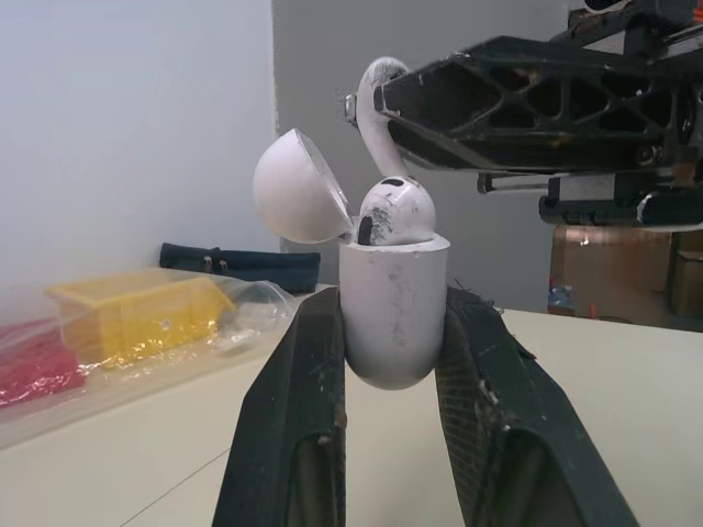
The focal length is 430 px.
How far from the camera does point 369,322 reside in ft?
0.252

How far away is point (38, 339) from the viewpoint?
436 mm

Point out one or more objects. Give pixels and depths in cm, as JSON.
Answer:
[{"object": "case", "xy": [394, 307], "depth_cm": 7.5}]

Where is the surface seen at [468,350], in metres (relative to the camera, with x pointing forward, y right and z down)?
(0.069, 0.019, 0.014)

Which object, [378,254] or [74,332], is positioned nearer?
[378,254]

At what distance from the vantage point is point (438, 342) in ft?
0.260

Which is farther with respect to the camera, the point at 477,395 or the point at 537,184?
the point at 537,184

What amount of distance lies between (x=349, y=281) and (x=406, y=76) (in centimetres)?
4.2

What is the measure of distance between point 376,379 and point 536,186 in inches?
3.39

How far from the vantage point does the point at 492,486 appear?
63 millimetres

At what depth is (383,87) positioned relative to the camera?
0.085 m

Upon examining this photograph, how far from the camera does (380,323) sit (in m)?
0.076

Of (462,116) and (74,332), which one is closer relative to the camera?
(462,116)

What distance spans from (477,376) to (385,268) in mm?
23

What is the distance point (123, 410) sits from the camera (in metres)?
0.359

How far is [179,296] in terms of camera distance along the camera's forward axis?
48.1cm

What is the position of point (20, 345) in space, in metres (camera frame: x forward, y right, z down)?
(0.425, -0.330, 0.081)
